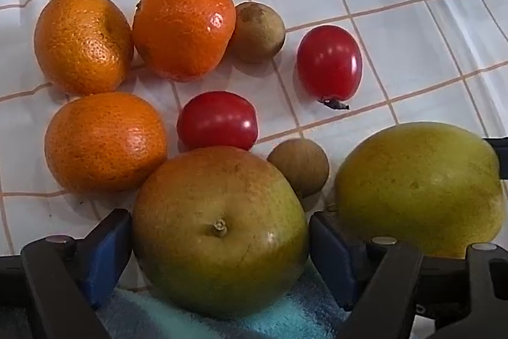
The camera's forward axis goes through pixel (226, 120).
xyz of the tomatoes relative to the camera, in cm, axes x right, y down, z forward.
(4.5, -2.1, 19.7)
